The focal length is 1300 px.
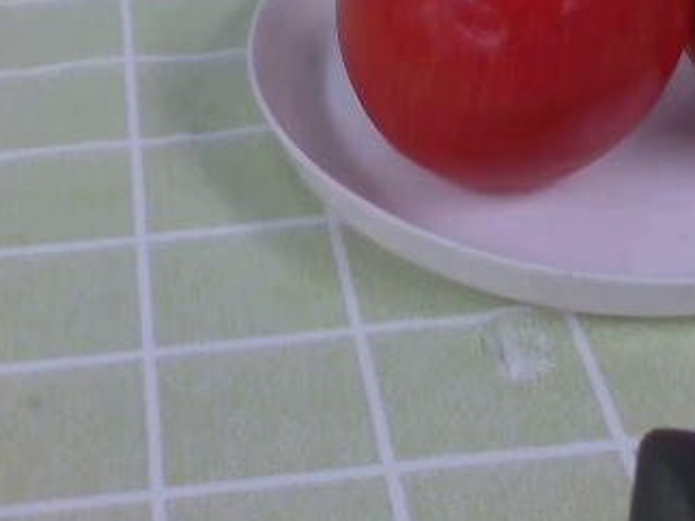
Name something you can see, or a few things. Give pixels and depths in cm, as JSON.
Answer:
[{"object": "apples", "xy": [515, 9], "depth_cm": 27.9}, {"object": "white plate", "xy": [633, 255], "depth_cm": 30.9}]

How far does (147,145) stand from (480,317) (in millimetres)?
106

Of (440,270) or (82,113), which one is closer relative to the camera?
(440,270)

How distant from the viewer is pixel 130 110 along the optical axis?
1.170 feet

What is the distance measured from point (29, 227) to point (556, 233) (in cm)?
12.9

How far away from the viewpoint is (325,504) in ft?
0.847

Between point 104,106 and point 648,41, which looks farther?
point 104,106

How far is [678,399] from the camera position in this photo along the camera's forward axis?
0.278 metres

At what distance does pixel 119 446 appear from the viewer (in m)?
0.269

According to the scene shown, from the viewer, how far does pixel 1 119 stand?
0.354 meters

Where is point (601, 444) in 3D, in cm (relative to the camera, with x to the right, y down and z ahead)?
(5.1, 3.7, 26.9)

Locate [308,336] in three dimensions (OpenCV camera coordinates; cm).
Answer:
(-0.9, 1.7, 29.2)

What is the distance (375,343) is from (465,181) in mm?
51

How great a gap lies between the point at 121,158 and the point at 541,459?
0.141 meters

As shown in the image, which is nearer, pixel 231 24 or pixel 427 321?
pixel 427 321

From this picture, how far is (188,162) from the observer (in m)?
0.339

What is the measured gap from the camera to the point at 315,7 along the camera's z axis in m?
0.372

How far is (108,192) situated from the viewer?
1.085 feet
